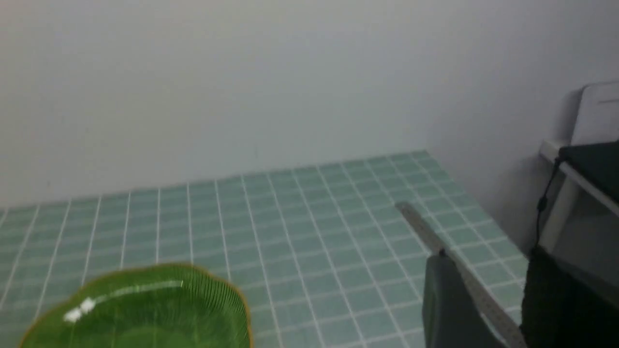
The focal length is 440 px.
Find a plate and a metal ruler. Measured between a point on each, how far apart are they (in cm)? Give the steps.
Plate: at (145, 310), depth ≈ 52.9 cm
Metal ruler: at (420, 224), depth ≈ 65.7 cm
Gap across the image ≈ 37.2 cm
Depth gap = 65.7 - 52.9 = 12.8 cm
Straight-line distance = √(gap across the image² + depth gap²) = √(37.2² + 12.8²) = 39.3 cm
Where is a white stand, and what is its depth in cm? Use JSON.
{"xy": [570, 193], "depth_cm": 94.2}
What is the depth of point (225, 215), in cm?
67.3
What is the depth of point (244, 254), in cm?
60.8
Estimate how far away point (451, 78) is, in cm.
75.2
